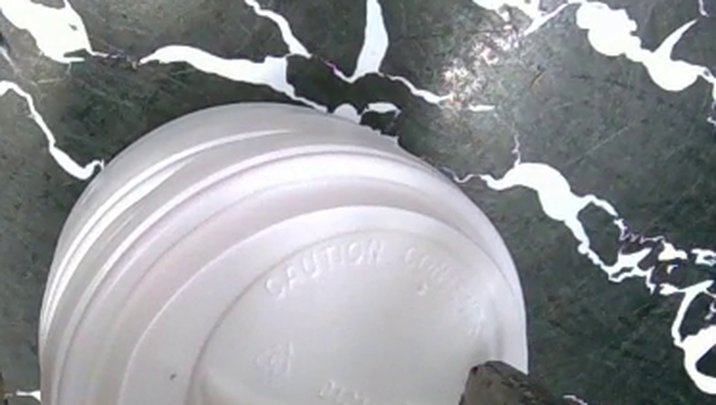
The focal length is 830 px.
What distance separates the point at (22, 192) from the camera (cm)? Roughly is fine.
About 17 centimeters

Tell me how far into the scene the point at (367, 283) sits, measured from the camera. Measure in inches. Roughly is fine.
About 5 inches

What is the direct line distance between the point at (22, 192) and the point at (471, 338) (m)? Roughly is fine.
About 0.10 meters

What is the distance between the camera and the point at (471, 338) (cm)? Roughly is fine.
About 15 centimeters

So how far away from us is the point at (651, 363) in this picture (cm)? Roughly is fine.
About 20 centimeters

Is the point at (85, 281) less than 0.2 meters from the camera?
Yes

